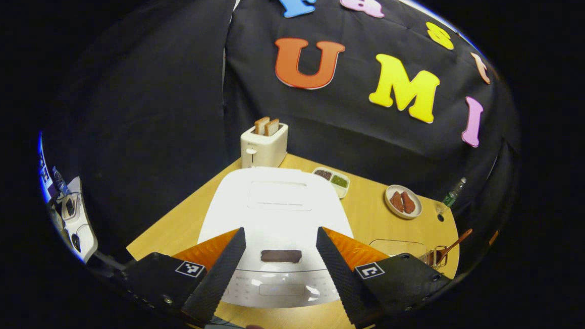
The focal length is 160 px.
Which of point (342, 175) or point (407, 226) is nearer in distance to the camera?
point (407, 226)

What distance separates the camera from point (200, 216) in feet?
1.156

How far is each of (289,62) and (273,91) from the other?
17.5cm

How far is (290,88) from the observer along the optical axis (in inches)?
24.76

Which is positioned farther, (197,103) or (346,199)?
(197,103)

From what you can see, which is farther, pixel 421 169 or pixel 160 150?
pixel 421 169

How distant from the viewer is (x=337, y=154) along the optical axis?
0.722m

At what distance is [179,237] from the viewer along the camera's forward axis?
27.7cm

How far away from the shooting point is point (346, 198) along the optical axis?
511mm

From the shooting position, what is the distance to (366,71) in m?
0.511

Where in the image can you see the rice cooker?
(276, 211)

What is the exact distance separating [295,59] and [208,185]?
0.667 m

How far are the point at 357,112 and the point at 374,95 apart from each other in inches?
4.77

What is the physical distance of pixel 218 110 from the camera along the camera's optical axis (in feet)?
2.337

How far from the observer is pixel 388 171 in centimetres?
68.7

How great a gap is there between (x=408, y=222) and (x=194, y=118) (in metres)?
1.006

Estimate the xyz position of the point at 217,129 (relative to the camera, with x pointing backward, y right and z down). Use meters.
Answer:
(-0.758, -0.393, -0.209)

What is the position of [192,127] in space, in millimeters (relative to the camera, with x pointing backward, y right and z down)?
(-634, -472, -196)
